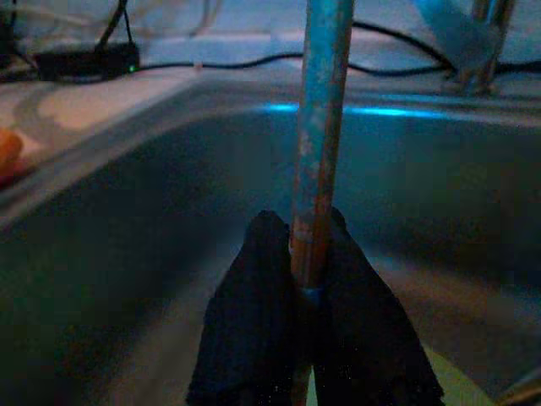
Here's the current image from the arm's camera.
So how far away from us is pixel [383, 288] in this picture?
I'd estimate 6.4 cm.
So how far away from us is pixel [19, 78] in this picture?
I'd estimate 47.8 cm.
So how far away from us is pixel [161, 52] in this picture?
I'd estimate 44.5 cm.
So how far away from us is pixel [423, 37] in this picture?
I'd estimate 30.1 cm.
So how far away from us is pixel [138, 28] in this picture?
I'd estimate 43.8 cm.
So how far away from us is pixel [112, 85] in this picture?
I'd estimate 40.8 cm.
